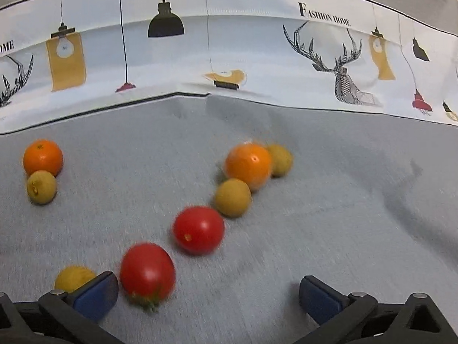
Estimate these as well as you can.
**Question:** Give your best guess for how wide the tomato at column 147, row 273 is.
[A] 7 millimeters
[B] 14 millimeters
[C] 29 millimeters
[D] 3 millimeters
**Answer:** [C] 29 millimeters

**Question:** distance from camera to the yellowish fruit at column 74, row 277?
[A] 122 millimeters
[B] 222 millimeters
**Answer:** [A] 122 millimeters

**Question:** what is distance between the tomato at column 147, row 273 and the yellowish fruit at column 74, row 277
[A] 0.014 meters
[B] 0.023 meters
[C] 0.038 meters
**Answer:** [C] 0.038 meters

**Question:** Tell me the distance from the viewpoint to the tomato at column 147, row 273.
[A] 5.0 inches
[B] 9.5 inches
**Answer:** [A] 5.0 inches

